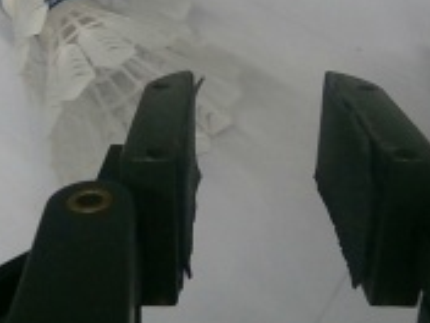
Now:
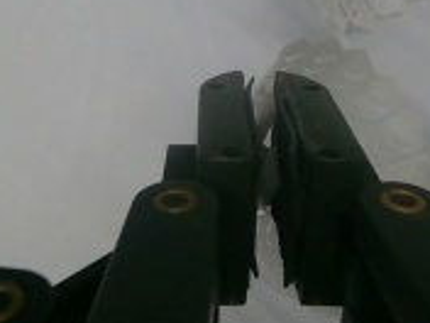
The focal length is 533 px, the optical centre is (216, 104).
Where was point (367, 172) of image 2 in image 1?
on the gripper
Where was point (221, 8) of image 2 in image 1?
[3, 186]
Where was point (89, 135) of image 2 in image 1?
out of view
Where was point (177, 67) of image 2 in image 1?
out of view
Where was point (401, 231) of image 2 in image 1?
on the gripper
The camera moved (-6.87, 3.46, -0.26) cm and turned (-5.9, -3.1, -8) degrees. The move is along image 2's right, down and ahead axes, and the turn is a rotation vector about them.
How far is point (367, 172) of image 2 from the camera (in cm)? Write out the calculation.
In image 1: it moves with the camera, so can't triangulate
Depth ≈ 7.9 cm
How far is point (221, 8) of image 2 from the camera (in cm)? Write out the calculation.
In image 1: (3, 186)
Lens distortion: small
Corrected for the turn = (3, 186) rotated by (5.9, 3.1, 8) degrees = (32, 102)
Disparity in x = 32 − 221 = -189 px
Pixels from centre = 32 − 216 = -184 px
Depth = (focal length × move right − pixels from centre × move ahead) ÷ disparity = (533 × (-6.87) − (-184) × (-0.26)) ÷ (-189) = (-3661.71 − 47.84) ÷ (-189) = -3709.55 ÷ (-189) = 19.6 cm
